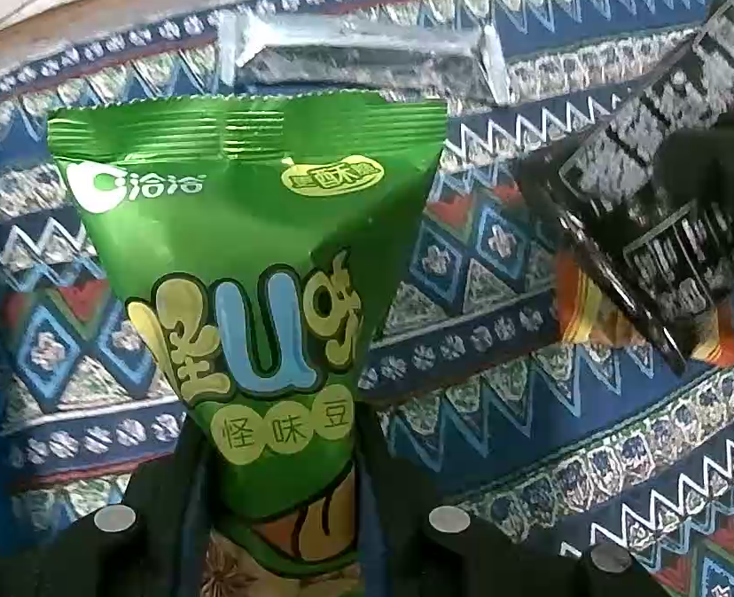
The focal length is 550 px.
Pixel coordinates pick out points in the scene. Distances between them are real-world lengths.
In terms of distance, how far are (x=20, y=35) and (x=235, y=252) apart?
956 millimetres

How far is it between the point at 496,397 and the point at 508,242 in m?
0.08

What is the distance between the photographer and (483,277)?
0.843 feet

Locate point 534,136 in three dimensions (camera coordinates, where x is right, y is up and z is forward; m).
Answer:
(0.095, 0.088, 0.284)

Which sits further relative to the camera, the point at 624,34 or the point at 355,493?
the point at 624,34

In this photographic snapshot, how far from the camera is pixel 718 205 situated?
126mm

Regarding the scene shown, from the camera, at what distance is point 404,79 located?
27.1cm

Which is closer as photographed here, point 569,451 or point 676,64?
point 676,64

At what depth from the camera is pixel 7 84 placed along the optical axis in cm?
24.1

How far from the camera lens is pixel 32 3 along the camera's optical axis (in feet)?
2.24

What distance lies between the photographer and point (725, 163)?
115mm

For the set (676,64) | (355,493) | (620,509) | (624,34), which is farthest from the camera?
(624,34)

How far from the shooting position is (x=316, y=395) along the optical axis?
0.301ft

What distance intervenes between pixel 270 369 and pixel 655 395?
224mm

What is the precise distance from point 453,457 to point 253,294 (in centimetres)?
16.4

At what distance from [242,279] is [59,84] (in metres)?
0.24

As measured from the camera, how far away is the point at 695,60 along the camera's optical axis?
12.6 cm

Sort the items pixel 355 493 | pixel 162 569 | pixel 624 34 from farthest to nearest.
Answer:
pixel 624 34
pixel 355 493
pixel 162 569

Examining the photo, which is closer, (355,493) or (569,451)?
(355,493)

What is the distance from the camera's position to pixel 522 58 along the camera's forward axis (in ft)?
0.96

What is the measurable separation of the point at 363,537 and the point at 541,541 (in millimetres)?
155

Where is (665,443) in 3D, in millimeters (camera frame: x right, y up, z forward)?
(147, -70, 230)

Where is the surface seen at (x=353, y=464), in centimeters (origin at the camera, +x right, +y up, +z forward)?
(-0.2, -3.1, 9.8)
